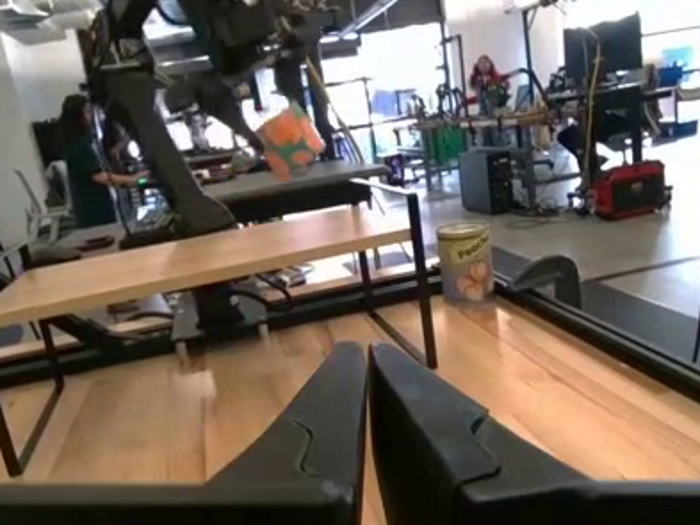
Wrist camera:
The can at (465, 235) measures 63 millimetres across.
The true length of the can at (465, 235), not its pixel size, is 101 millimetres.
